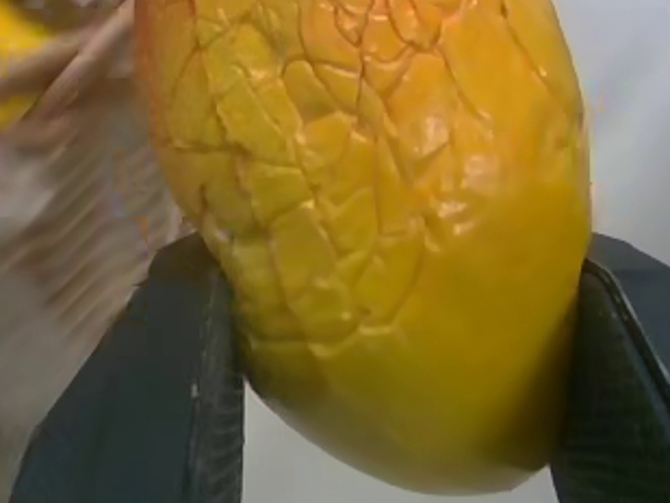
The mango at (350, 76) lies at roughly 72 mm from the camera.
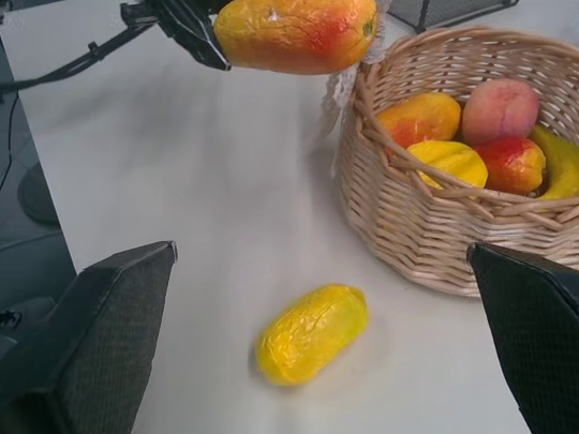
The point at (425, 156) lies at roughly 297 mm from the camera.
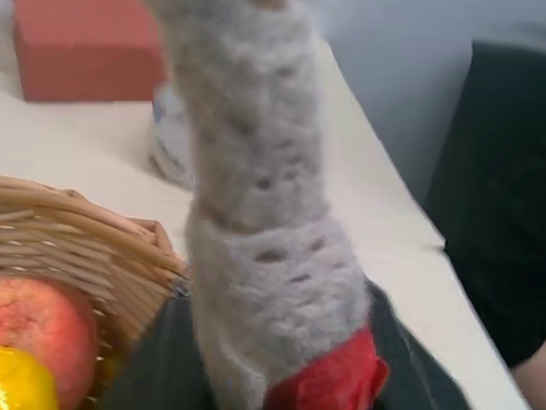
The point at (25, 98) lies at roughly 406 mm from the camera.
